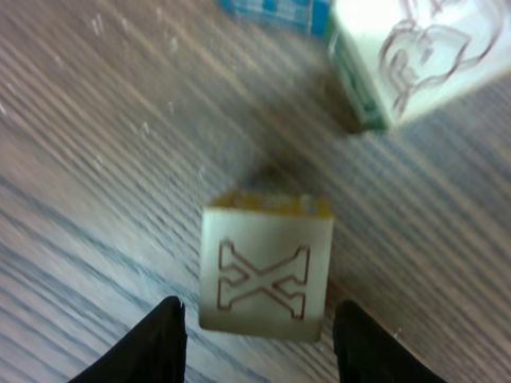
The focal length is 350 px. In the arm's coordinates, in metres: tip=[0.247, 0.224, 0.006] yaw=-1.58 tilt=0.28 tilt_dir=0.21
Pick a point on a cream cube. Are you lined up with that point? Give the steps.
Cream cube: pixel (267, 232)
Where the gripper would land: (267, 316)
Error right in the image ~ 0.001 m
Error up in the image ~ 0.027 m
Image right, in the arm's axes = (cos(yaw), sin(yaw)) = (cos(-1.58), sin(-1.58)) = (-0.009, -1.000)
Image up, in the arm's axes = (-sin(yaw), cos(yaw)) = (1.000, -0.009)
Move = error right * image right + error up * image up = 0.001 * (-0.009, -1.000) + 0.027 * (1.000, -0.009) = (0.027, -0.001) m
Goal = tip + move = (0.247, 0.224) + (0.027, -0.001) = (0.274, 0.223) m
Distance to move = sqrt(0.027**2 + (-0.001)**2) = 0.027 m
Lined up (within 0.02 m)? 0.027 >= 0.02, so no
